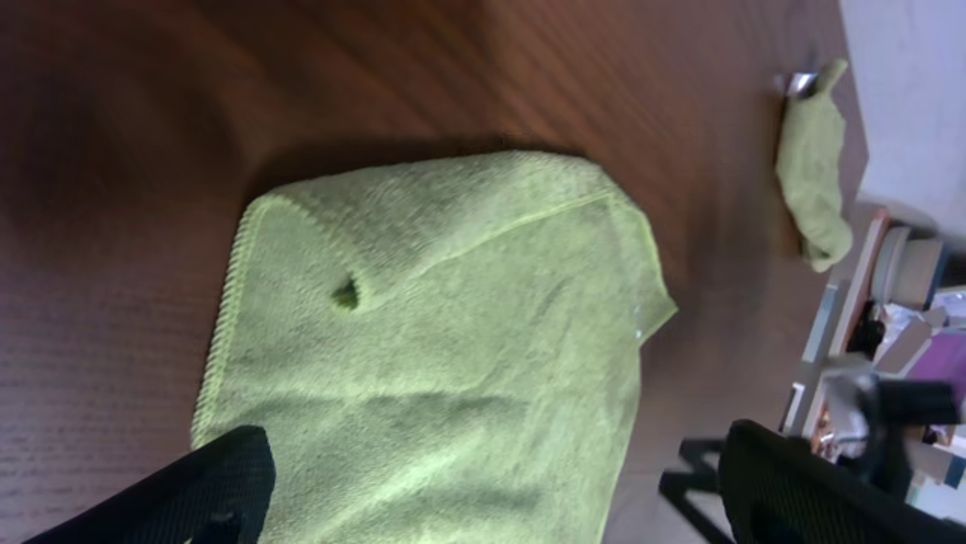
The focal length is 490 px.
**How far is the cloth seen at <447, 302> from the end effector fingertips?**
around 4.7 inches

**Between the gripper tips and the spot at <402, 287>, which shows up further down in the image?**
the gripper tips

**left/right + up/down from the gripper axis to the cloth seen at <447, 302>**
0.7 inches left, 1.3 inches down

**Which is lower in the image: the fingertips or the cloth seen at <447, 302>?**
the fingertips

